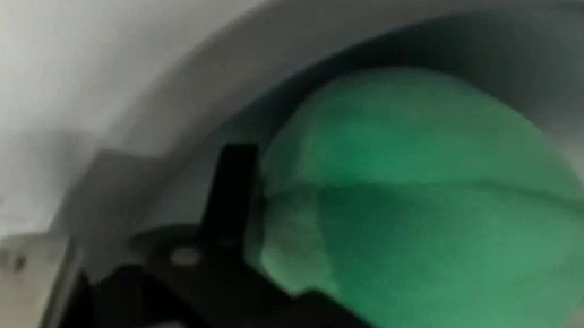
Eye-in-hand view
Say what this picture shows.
It is a blurry close-up of a rounded green object beside dark gripper parts, with a pale curved rim behind them.
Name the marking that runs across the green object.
a dark crease-like line
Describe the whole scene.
A rounded green object with a soft, smooth look fills much of the right side of the view, resting against a pale, curved surface with a raised rim. Dark mechanical parts, likely the gripper's, reach in from the lower left beside it. The image is blurry and the lighting is dim and uneven.
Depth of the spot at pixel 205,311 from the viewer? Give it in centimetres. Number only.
10.5
